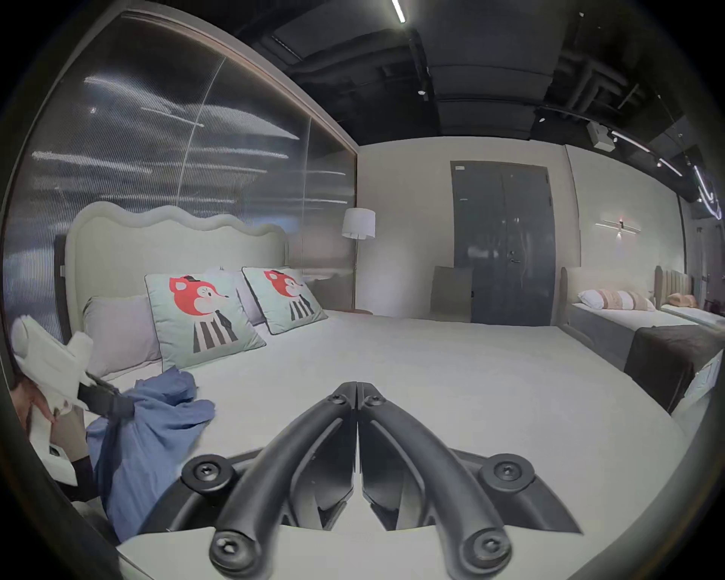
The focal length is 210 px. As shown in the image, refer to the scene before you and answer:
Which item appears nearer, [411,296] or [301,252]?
[301,252]

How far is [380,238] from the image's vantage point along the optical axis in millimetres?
2903

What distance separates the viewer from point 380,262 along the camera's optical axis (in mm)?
2920

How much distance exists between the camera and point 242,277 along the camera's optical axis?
1.05 meters

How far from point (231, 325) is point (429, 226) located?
8.494ft

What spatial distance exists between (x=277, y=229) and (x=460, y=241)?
2.17 meters

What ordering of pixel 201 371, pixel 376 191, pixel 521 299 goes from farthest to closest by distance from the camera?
pixel 376 191, pixel 521 299, pixel 201 371

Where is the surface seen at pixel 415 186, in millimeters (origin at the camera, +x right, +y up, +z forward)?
(730, 1435, 2670)

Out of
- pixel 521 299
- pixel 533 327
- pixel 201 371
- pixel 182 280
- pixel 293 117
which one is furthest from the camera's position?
pixel 521 299

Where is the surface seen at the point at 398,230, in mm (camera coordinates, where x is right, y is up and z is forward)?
(490, 828, 2808)

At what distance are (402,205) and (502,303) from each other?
6.154 feet

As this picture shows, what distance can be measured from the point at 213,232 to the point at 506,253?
9.917 ft

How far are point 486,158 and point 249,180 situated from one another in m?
2.87

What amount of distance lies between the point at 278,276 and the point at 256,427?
90.8 centimetres

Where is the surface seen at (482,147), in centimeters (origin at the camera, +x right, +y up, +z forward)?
(166.9, 199.4, 223.3)

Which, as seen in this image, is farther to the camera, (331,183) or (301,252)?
(331,183)

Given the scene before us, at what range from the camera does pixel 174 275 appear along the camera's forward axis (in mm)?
633

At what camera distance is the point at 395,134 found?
2.68 metres

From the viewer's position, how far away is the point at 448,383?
53.5 centimetres

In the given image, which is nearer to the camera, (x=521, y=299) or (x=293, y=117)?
(x=293, y=117)

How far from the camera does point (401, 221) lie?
2788 millimetres

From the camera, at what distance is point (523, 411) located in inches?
13.79

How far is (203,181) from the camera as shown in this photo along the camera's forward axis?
96.2 cm
